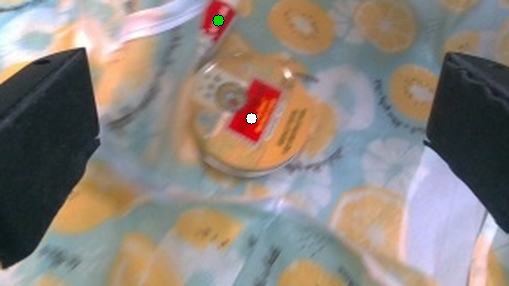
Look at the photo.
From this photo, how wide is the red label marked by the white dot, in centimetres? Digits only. 1.6
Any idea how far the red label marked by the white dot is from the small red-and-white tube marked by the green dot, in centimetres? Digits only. 7.0
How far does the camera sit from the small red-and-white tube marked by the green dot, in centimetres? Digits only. 23.7
